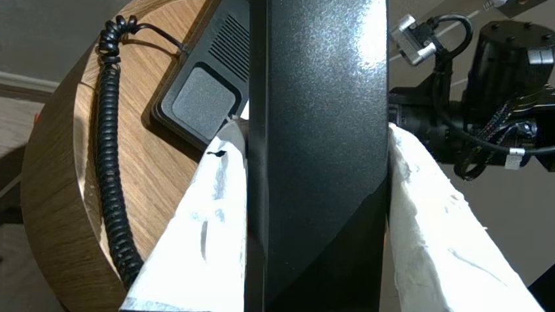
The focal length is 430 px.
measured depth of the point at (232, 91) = 40.5 cm.
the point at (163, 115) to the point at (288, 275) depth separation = 26.7 cm.
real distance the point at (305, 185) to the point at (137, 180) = 28.4 cm.
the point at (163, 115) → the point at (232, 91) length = 7.3 cm.
